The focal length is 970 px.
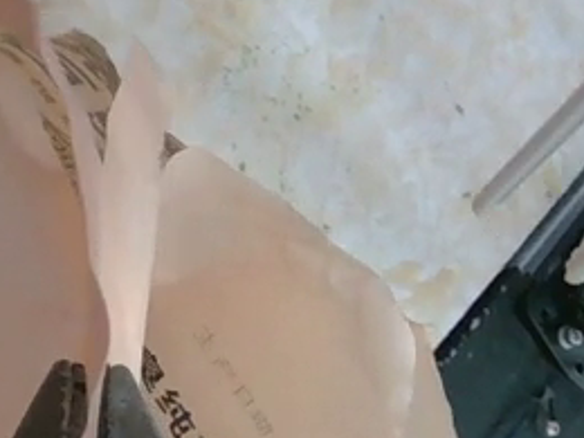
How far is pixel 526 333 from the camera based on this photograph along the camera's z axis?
0.582 m

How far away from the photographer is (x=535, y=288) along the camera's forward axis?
0.587 metres

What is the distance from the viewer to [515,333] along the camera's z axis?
577mm

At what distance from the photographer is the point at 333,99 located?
52.3cm

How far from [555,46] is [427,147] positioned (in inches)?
5.30

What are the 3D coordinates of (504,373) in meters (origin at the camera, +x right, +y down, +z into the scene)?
(0.113, 0.086, 0.566)

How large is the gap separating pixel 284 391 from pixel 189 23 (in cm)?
31.8

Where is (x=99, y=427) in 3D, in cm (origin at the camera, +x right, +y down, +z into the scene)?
(-2.3, 2.6, 11.6)

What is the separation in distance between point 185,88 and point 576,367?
290 millimetres

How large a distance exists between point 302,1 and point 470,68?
121mm

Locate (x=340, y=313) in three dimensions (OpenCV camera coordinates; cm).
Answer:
(0.8, 1.8, 18.5)

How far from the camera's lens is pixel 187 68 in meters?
0.468

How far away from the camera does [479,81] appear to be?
0.594 m

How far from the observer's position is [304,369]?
18.5 centimetres

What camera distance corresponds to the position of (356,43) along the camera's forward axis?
53.8 cm

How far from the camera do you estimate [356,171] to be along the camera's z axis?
1.721ft
